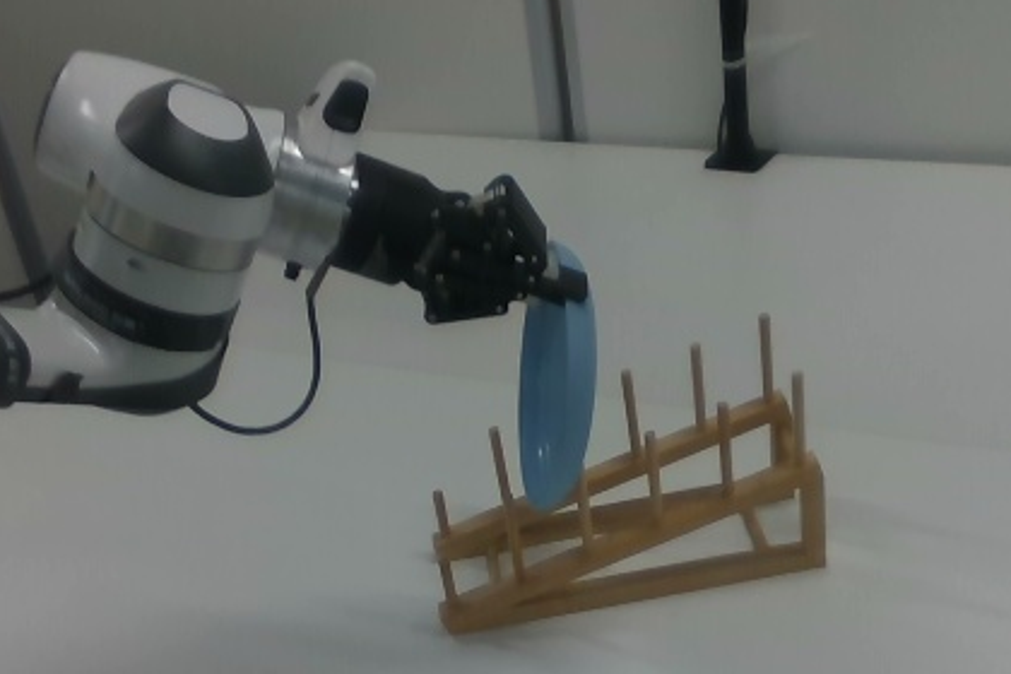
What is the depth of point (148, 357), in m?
0.821
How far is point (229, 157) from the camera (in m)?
0.793
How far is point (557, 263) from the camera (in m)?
0.987
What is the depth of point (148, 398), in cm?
83.7
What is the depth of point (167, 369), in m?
0.831
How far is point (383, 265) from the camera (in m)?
0.931
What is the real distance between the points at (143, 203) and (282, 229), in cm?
12.8
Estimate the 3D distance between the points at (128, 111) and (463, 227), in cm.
22.5
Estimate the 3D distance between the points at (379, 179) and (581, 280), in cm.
15.8
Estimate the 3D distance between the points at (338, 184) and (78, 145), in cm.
15.6
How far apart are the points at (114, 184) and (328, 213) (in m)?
0.149
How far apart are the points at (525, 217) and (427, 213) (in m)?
0.065
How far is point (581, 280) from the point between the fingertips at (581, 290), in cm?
1.8
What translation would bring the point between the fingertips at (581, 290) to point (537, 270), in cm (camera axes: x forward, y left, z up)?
-3.3, 3.0, 0.9
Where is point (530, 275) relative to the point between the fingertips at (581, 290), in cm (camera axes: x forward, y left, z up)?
-3.0, 3.5, 0.6
